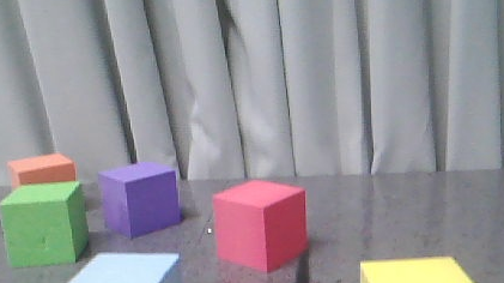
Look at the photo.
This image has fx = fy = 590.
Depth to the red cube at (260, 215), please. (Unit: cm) approx. 50.1 cm
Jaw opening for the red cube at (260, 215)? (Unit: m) approx. 0.082 m
